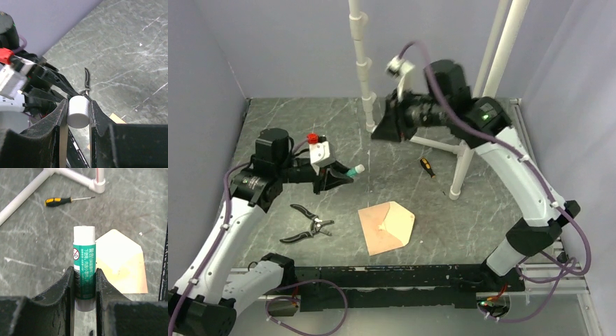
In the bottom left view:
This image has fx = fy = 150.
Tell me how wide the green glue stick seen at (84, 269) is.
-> 1.8 cm
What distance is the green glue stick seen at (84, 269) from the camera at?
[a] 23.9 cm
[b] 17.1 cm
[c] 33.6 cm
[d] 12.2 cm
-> d
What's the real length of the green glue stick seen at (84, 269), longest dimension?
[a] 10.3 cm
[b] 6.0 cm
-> b
